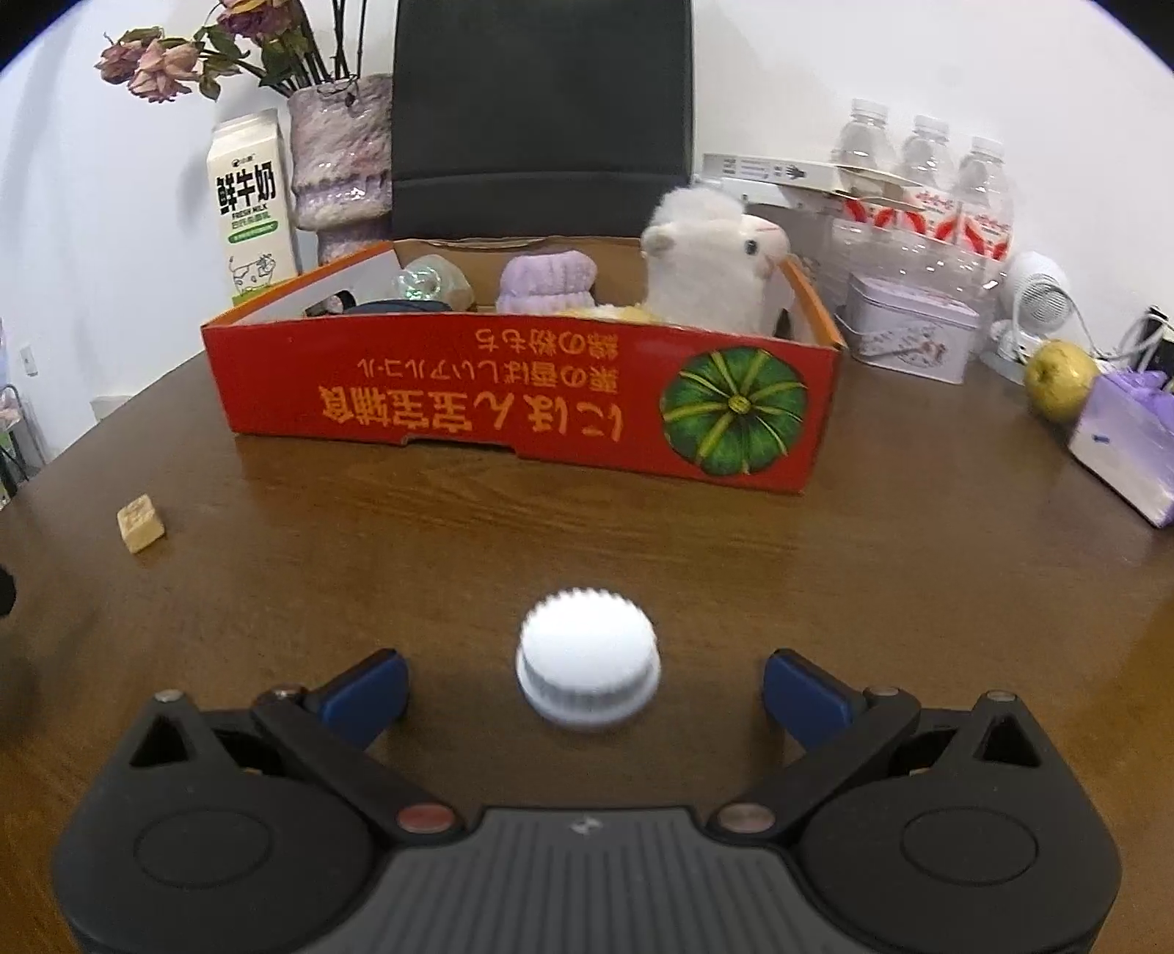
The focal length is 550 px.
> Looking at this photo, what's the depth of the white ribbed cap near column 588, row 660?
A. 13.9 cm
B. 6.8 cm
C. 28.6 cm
A. 13.9 cm
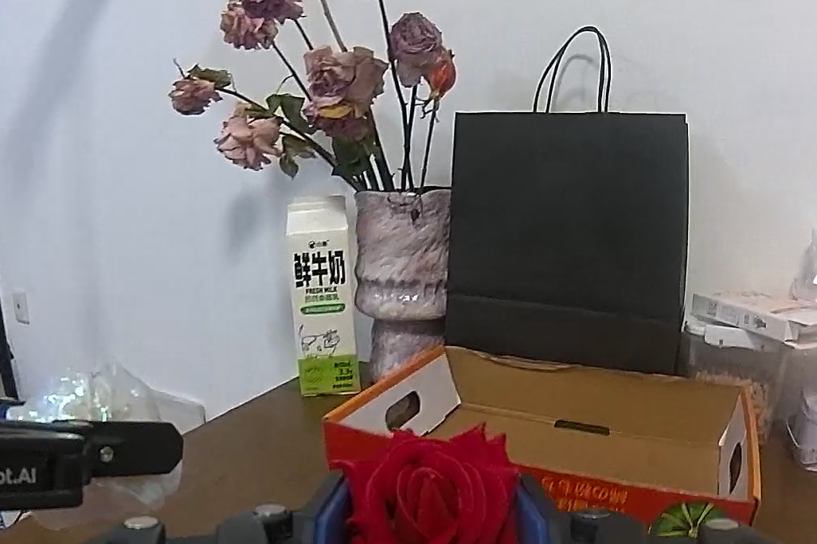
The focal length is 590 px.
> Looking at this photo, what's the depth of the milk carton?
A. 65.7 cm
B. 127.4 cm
A. 65.7 cm
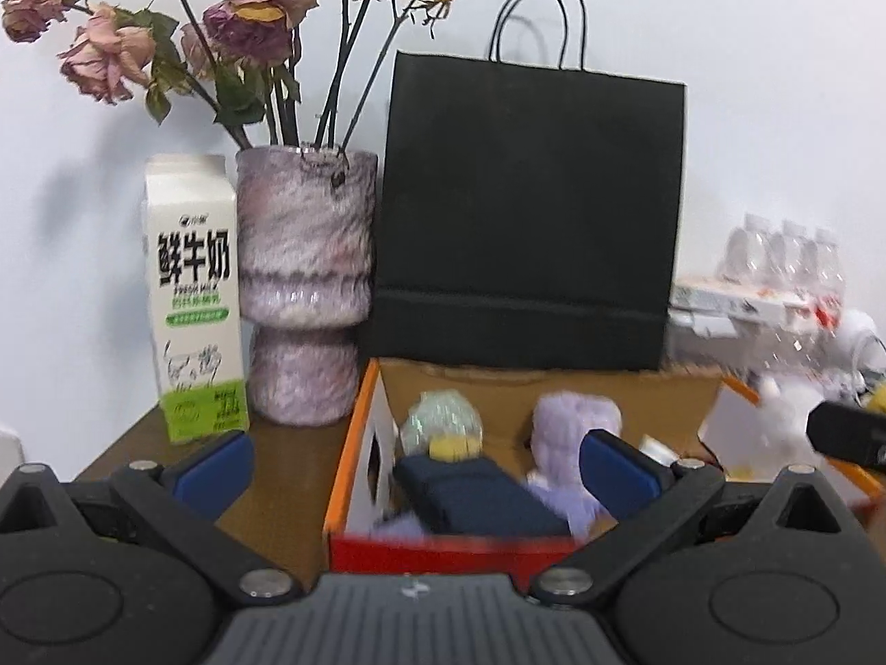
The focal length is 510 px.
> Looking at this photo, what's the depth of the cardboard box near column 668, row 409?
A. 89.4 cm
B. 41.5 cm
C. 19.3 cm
B. 41.5 cm
